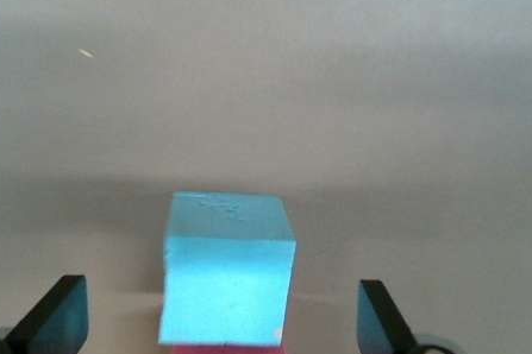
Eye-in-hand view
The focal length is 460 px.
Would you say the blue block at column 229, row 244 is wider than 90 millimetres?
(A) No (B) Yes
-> A
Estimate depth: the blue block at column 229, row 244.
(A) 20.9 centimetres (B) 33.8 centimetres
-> A
